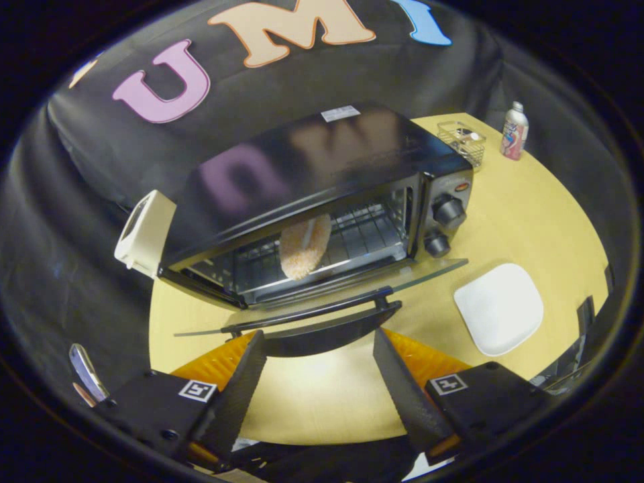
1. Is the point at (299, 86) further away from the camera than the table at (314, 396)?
yep
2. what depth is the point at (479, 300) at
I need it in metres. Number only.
0.243
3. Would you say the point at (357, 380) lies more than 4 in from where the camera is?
yep
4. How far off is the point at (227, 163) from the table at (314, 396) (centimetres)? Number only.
38.4
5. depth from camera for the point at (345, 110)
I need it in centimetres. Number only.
26.0
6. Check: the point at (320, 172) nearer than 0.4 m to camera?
yep
